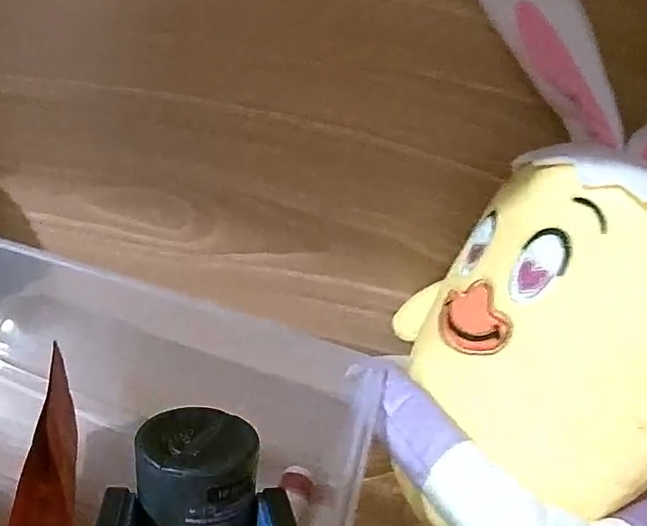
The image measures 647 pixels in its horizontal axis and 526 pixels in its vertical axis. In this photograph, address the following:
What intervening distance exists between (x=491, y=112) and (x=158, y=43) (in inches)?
6.94

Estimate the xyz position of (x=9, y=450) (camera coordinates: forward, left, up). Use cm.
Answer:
(21.0, 13.8, -8.1)

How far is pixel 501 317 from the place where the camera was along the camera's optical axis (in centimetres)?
19.8

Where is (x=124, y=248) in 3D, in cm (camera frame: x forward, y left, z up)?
(32.7, 12.0, 1.1)

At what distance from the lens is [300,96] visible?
0.29 metres

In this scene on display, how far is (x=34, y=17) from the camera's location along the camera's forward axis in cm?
26.6

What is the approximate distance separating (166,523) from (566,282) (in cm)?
15.0

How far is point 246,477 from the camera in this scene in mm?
103

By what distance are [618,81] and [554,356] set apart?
0.525ft

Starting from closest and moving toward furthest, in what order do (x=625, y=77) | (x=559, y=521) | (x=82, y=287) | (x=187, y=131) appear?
(x=559, y=521) → (x=82, y=287) → (x=625, y=77) → (x=187, y=131)

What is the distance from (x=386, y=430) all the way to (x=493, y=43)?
7.82 inches

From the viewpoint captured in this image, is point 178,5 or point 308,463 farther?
point 178,5

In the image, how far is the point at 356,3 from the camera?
10.33 inches

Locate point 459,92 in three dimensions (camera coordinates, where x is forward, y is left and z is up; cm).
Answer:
(27.8, -7.4, 8.9)

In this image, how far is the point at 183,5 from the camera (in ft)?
0.87

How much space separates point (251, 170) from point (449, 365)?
0.515ft

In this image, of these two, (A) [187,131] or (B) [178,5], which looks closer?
(B) [178,5]

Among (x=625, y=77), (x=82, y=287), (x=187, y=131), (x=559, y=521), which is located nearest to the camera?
(x=559, y=521)

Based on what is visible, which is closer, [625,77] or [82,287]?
[82,287]

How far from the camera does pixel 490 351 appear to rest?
196 millimetres

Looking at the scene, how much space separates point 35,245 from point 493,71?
29.1 cm

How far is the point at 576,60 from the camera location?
0.23m

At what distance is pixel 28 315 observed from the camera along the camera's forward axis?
238mm
